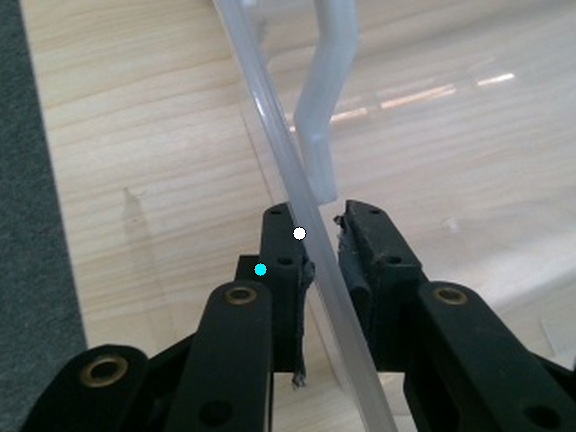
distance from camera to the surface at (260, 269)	8.0 cm.
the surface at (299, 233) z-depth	9.3 cm.
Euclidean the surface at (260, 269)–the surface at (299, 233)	1.7 cm.
